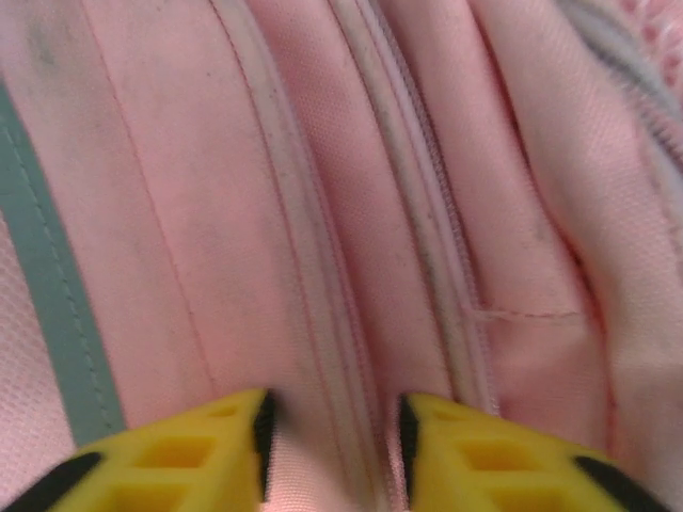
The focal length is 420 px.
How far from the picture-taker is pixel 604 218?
80 mm

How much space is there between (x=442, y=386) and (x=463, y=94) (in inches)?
2.59

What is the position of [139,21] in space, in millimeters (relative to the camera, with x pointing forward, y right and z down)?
(98, -46, -56)

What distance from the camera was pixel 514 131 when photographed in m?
0.09

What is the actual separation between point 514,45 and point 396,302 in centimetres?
5.9

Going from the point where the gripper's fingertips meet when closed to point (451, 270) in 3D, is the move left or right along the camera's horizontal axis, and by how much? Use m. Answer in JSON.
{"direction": "right", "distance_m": 0.026}

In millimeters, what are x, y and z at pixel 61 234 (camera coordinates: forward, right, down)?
(114, -75, -7)

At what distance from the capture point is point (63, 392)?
0.363 feet

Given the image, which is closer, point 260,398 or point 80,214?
point 260,398

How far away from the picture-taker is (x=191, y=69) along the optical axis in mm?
98

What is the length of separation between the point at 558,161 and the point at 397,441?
0.225ft

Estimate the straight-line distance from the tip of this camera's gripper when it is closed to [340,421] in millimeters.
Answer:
3

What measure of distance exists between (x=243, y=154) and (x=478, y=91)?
5.4cm

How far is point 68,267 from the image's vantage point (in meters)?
0.11

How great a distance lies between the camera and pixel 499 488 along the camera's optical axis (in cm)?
5.8

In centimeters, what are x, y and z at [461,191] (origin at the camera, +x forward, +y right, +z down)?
(9.6, 2.9, -1.6)

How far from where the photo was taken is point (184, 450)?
7.1 cm

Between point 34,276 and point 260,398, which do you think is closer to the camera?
point 260,398

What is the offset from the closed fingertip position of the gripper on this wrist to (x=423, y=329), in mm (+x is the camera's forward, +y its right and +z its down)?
(5, 20, -18)

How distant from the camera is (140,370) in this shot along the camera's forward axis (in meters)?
0.11

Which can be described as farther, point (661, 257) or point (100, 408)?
point (100, 408)

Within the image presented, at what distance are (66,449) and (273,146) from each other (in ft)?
0.32

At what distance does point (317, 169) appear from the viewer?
98 mm

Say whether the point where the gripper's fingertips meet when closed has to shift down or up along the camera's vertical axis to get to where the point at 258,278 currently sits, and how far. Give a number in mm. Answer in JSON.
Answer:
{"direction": "up", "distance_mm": 30}

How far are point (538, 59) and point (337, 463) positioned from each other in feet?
0.31
